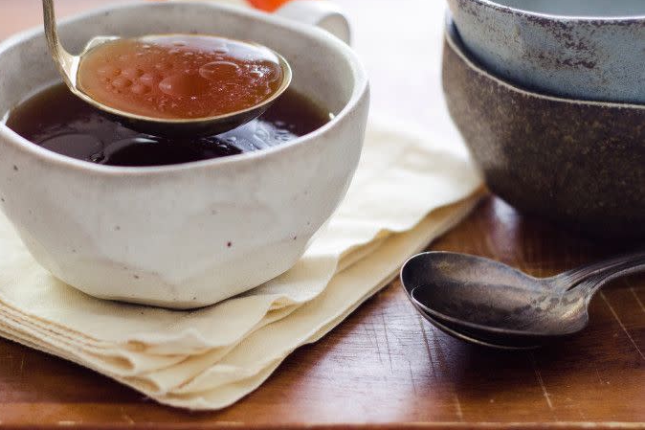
1. Between the bowl handle at (318,15) and the white ceramic bowl at (184,200), which is further from where the shot was taken?
bowl handle
2. Longest side of the dark broth at (144,149) — how long in millimetres? Roughly is fine.
94
